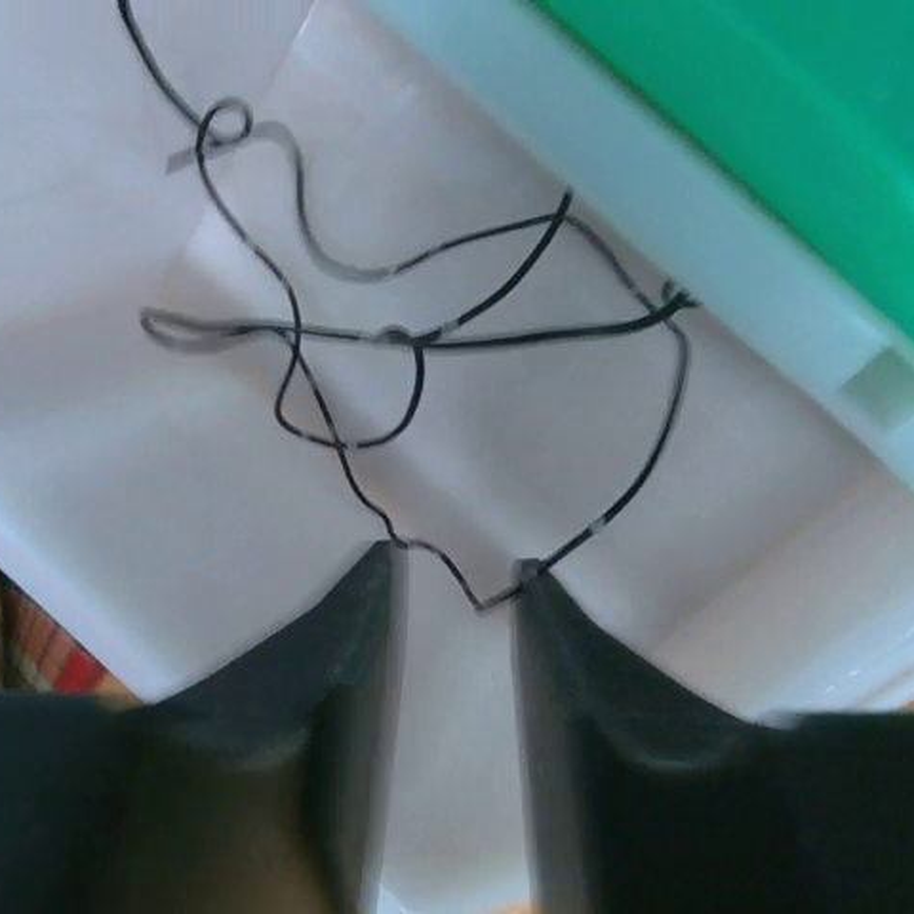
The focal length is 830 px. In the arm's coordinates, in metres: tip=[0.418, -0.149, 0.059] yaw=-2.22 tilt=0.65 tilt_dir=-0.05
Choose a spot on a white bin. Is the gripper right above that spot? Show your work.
White bin: at (796, 572)
Going straight down, the gripper lands at: (530, 492)
Offset right in the image ≈ 0.057 m
Offset up in the image ≈ -0.002 m
Image right, in the arm's axes = (cos(yaw), sin(yaw)) = (cos(-2.22), sin(-2.22)) = (-0.605, -0.797)
Image up, in the arm's axes = (-sin(yaw), cos(yaw)) = (0.797, -0.605)
Move = offset right * image right + offset up * image up = 0.057 * (-0.605, -0.797) + (-0.002) * (0.797, -0.605) = (-0.036, -0.044) m
Target = tip + move = (0.418, -0.149) + (-0.036, -0.044) = (0.382, -0.193) m
Length of the move = sqrt((-0.036)^2 + (-0.044)^2) = 0.057 m
Lined up (within 0.02 m)? 0.057 >= 0.02, so no
